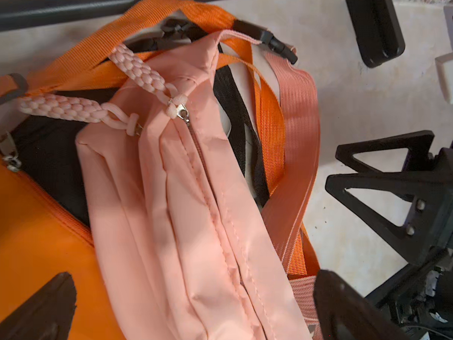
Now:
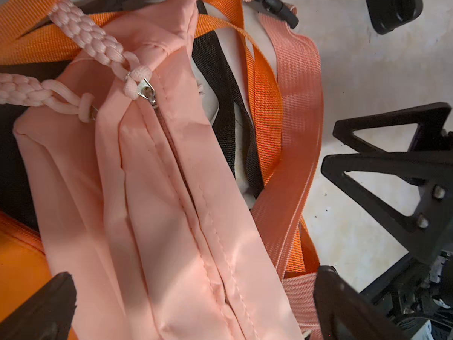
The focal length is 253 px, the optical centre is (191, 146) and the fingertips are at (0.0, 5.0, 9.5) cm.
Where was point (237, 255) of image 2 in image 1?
[250, 245]
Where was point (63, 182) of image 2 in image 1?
[113, 182]
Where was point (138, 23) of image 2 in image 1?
[173, 60]
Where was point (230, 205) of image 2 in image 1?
[244, 204]
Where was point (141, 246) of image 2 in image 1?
[176, 230]
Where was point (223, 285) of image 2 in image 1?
[238, 269]
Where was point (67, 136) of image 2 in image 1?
[117, 146]
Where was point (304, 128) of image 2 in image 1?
[303, 147]
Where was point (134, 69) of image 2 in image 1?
[175, 96]
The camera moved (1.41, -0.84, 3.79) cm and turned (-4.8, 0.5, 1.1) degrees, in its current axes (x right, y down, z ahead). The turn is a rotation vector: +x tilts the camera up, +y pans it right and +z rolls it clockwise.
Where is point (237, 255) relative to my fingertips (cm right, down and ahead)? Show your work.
Same point in image 1: (250, 245)
Lens distortion: small
Without the rotation = (250, 245) rotated by (4.8, -0.5, -1.1) degrees = (248, 220)
Parallax in y = 220 - 255 = -35 px
Pixels from centre = 220 - 146 = 74 px
Depth = (focal length · move down - pixels from centre · move ahead) / parallax = (253 · (-0.84) - 74 · 3.79) / (-35) = (-212.52 - 280.46) / (-35) = -492.98 / (-35) = 14.1 cm
Right of the camera ≈ 2.6 cm
Down from the camera ≈ 5.7 cm
Offset = (right, down, depth) - fingertips = (2.6, 5.7, 14.1) - (0.0, 5.0, 9.5) = (2.6, 0.7, 4.6) cm
Between the fingers? no
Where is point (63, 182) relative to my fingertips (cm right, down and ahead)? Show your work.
Same point in image 1: (113, 182)
Lens distortion: small
Without the rotation = (113, 182) rotated by (4.8, -0.5, -1.1) degrees = (112, 162)
Parallax in x = 112 - 63 = 49 px
Pixels from centre = 112 - 191 = -79 px
Depth = (focal length · move right - pixels from centre · move ahead) / parallax = (253 · 1.41 - (-79) · 3.79) / 49 = (356.73 - (-299.41)) / 49 = 656.14 / 49 = 13.4 cm
Right of the camera = (x - centre x) · depth / focal length = (63 - 191) · 13.4 / 253 = -6.8 cm
Down from the camera = (y - centre y) · depth / focal length = (182 - 146) · 13.4 / 253 = 1.9 cm
Offset = (right, down, depth) - fingertips = (-6.8, 1.9, 13.4) - (0.0, 5.0, 9.5) = (-6.8, -3.1, 3.9) cm
Between the fingers? no
